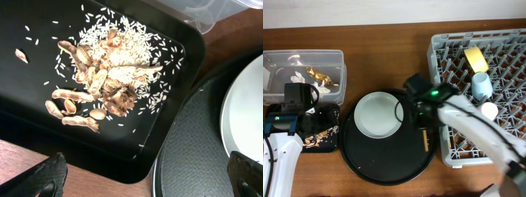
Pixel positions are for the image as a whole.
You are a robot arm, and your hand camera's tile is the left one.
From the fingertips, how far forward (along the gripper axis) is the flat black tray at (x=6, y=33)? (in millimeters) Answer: roughly 145 mm
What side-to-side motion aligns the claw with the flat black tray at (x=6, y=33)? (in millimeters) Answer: left: 164 mm
